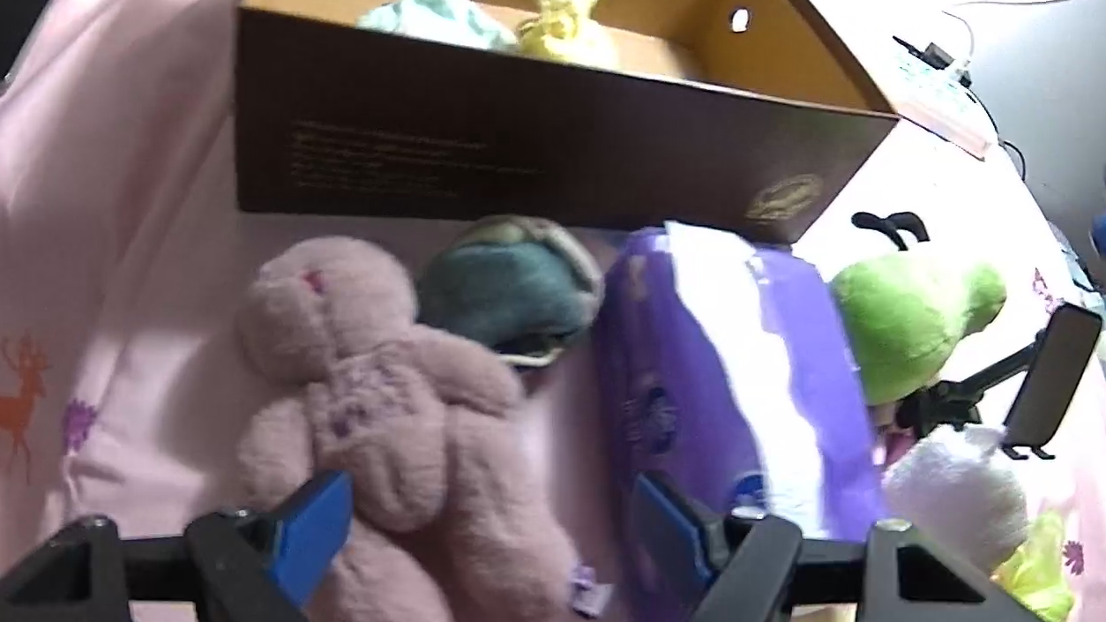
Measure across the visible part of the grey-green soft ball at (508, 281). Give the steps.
Physical size ≈ 6.5 cm
Opposite edges: (443, 251), (592, 320)
Size in pixels = √((592 − 443)² + (320 − 251)²) = 164 px
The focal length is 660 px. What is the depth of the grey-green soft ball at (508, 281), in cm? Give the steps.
Distance = focal length × physical size / size in pixels = 660 × 6.5 / 164 = 26.2 cm
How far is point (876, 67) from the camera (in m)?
0.556
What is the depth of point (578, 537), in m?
0.247
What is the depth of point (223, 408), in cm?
23.5
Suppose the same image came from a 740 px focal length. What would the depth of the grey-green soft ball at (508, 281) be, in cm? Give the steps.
Distance = focal length × physical size / size in pixels = 740 × 6.5 / 164 = 29.3 cm
